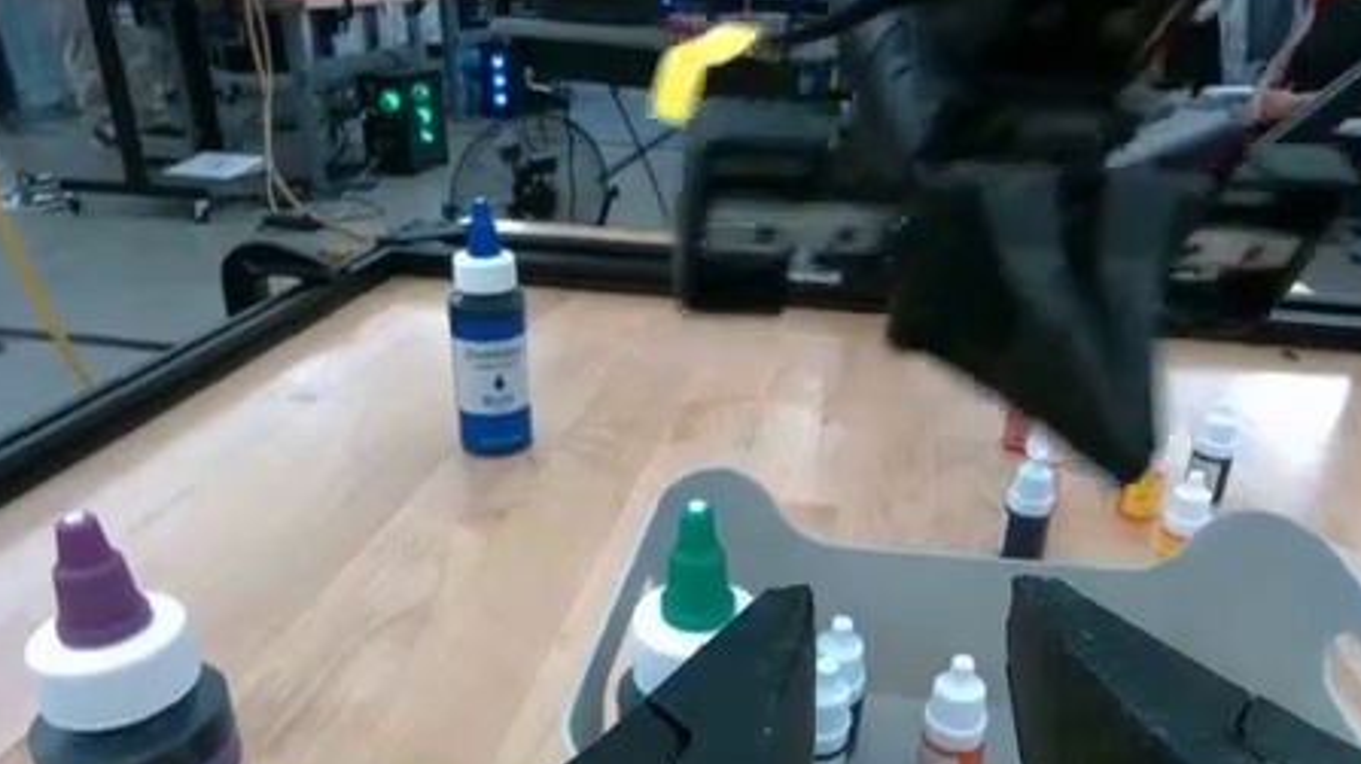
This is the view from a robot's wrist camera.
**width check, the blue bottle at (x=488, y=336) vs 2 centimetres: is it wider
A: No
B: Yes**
B: Yes

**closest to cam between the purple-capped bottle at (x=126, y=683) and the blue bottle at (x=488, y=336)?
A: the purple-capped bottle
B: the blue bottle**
A: the purple-capped bottle

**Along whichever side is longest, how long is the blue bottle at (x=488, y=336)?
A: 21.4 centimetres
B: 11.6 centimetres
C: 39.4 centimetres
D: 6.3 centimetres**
B: 11.6 centimetres

